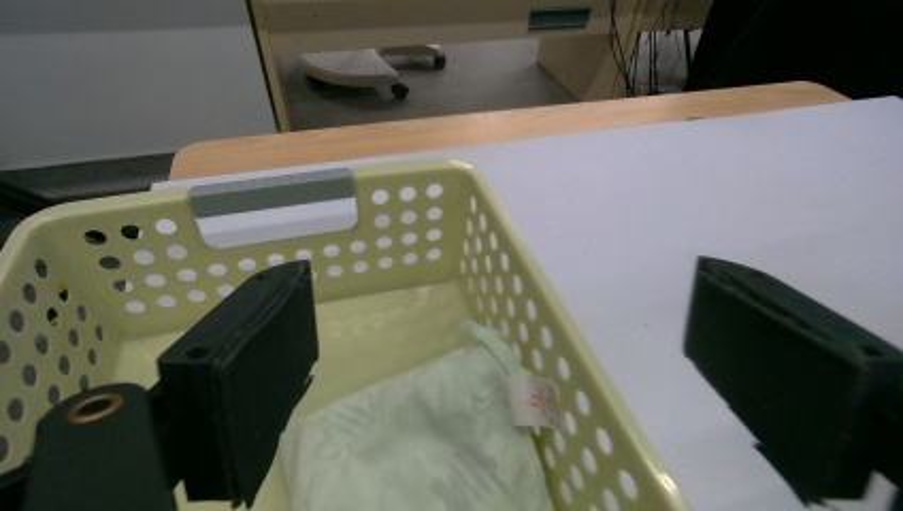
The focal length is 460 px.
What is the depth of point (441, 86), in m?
1.837
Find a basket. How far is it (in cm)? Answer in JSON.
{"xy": [113, 273], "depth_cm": 22.7}
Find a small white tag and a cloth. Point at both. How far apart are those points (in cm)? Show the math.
Small white tag: pixel (531, 390), depth ≈ 19.7 cm
Cloth: pixel (416, 446), depth ≈ 19.6 cm
Offset across the image ≈ 5.4 cm
Depth offset = 19.7 - 19.6 = 0.1 cm
Total distance = √(offset across the image² + depth offset²) = √(5.4² + 0.1²) = 5.4 cm
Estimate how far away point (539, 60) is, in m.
2.029
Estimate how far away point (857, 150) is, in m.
0.450
